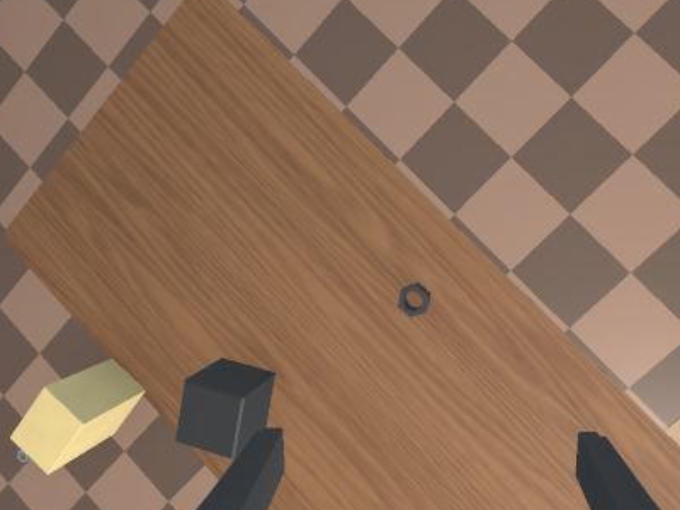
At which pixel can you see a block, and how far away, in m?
(225, 407), 0.313 m

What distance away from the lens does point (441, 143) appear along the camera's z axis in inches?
11.28

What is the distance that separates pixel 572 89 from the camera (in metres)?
0.254

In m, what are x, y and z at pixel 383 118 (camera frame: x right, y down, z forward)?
(0.031, -0.093, 0.298)

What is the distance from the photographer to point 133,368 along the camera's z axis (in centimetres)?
39.0

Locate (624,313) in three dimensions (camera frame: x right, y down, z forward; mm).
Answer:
(181, 38, 260)

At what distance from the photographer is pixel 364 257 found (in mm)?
314

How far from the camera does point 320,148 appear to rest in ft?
1.035

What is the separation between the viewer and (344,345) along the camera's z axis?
12.91 inches

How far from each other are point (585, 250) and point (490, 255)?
6.1 cm

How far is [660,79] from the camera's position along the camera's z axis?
235 mm

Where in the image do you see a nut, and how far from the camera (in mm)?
(407, 306), 301 mm

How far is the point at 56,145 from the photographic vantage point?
0.389 metres
